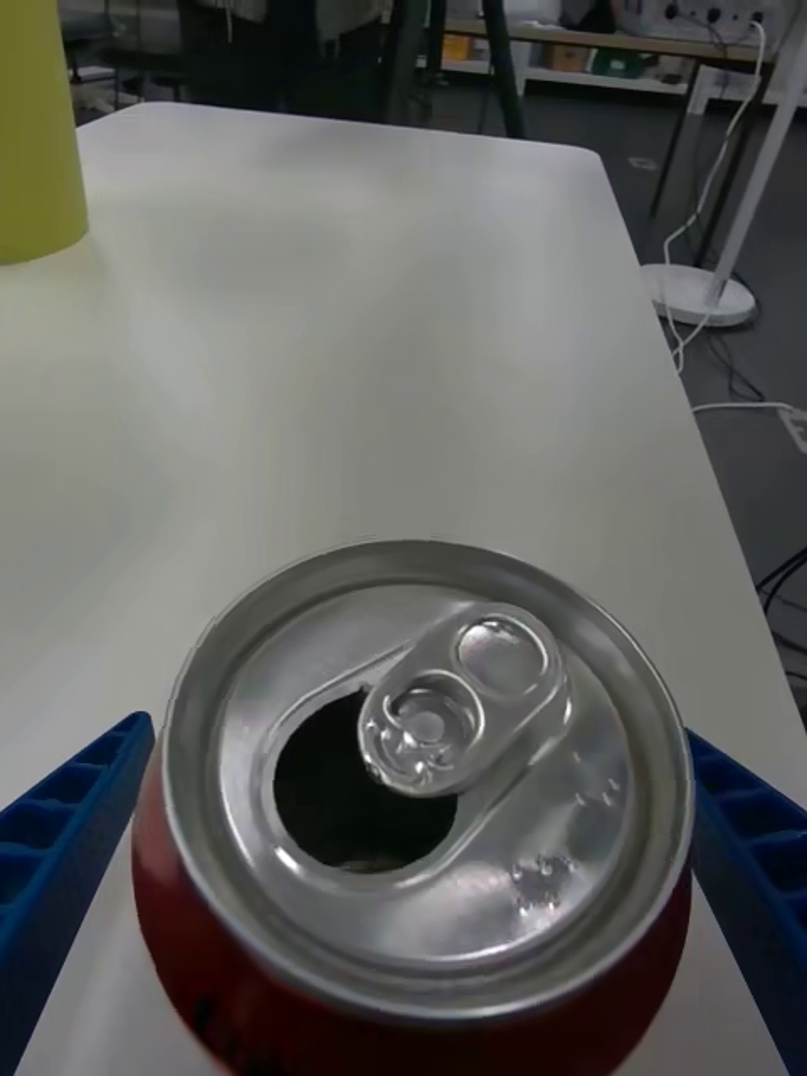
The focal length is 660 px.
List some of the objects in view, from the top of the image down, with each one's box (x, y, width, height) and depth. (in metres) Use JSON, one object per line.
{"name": "black cable", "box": [683, 15, 47, 247], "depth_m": 3.603}
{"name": "wooden desk", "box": [446, 18, 311, 46], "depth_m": 2.335}
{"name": "white round stand base", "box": [642, 264, 115, 64], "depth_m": 2.443}
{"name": "black cable", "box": [694, 331, 73, 71], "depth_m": 2.046}

